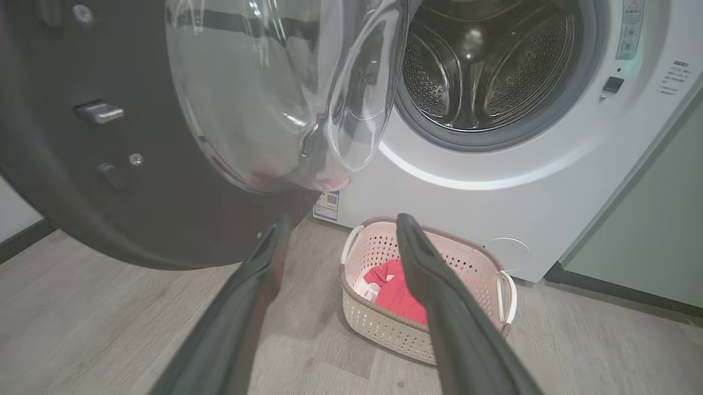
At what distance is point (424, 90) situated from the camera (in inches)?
21.27

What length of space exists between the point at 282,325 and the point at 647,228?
780mm

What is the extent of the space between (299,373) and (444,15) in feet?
2.27

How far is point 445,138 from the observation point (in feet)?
1.84

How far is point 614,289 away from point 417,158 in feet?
1.99

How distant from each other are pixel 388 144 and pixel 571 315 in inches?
24.43

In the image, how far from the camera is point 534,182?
20.89 inches

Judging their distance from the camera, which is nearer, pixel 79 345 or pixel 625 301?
pixel 79 345

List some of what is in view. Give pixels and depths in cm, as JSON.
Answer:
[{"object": "door", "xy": [110, 192], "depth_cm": 15.7}]

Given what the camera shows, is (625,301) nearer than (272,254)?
No

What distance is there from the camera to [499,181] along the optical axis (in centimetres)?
56.5

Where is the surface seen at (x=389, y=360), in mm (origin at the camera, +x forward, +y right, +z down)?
(524, 75, 297)

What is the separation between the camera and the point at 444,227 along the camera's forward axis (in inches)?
26.04

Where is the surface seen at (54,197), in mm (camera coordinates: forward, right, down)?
(136, -159, -6)

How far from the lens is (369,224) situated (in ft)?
1.98

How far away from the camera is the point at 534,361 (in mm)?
548

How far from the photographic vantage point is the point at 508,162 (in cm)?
54.3

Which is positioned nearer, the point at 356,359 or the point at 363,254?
the point at 356,359
